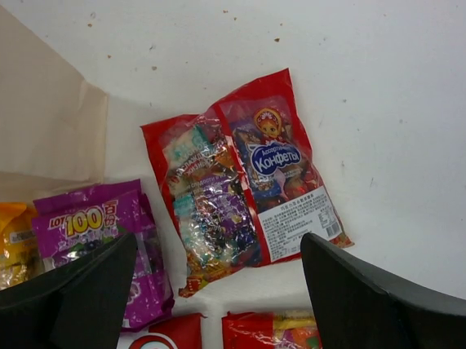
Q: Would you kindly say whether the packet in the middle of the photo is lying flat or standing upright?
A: The packet in the middle is lying flat.
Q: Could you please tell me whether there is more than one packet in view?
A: Yes, there is more than one packet in view.
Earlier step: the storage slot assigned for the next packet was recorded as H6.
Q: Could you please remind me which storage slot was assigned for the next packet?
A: The next packet was assigned to storage slot H6.
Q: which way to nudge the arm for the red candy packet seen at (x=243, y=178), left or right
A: right
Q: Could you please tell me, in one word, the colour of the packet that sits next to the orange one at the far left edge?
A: Purple
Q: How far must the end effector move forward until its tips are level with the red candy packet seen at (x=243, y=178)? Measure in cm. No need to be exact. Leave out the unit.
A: 16
